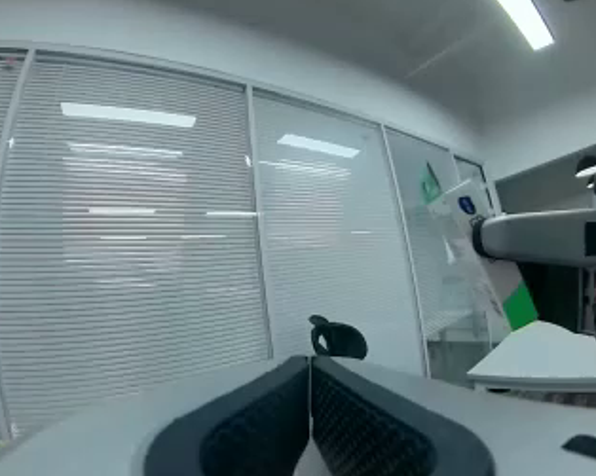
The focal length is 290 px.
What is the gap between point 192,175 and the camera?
1.220 meters

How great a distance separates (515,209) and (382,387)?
13.308ft

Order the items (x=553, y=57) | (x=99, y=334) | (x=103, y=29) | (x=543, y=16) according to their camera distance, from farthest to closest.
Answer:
(x=553, y=57)
(x=543, y=16)
(x=103, y=29)
(x=99, y=334)

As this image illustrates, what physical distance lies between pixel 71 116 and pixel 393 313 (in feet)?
6.484

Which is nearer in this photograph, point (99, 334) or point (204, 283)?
point (99, 334)

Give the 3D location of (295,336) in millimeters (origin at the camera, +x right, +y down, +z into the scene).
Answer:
(-15, 471, 1333)

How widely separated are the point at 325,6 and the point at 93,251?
2.466 meters

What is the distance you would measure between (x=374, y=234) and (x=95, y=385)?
1.604m

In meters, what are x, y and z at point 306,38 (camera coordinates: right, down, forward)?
(0.054, -1.431, 1.781)

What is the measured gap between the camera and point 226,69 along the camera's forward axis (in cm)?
139.2

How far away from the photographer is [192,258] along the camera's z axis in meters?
1.161

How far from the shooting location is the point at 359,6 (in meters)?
2.102

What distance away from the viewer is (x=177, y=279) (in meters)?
1.113

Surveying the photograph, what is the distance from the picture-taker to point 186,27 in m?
1.294

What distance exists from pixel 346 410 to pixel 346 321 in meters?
1.494

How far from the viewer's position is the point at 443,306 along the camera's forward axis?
1999 millimetres

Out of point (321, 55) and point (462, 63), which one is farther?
point (462, 63)

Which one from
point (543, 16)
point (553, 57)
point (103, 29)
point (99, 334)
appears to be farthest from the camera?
point (553, 57)

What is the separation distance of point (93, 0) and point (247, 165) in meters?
1.231

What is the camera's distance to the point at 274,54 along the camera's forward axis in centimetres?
159.1

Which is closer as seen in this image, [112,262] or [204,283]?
[112,262]

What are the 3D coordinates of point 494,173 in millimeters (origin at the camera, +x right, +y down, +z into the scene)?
(2451, -780, 3080)

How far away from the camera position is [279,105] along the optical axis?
61.11 inches
